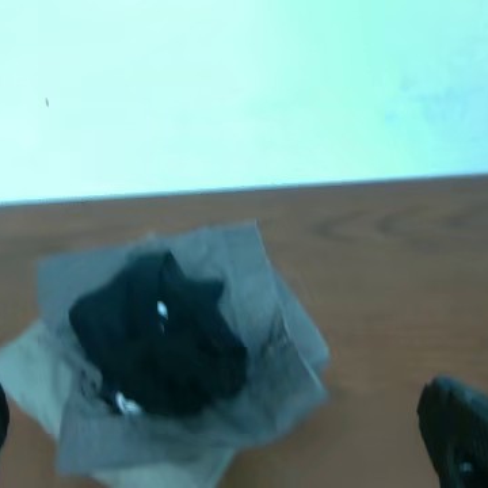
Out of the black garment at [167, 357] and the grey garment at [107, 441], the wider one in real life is the grey garment.
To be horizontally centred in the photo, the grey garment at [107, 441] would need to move right.
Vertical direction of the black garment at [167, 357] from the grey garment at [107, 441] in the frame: up
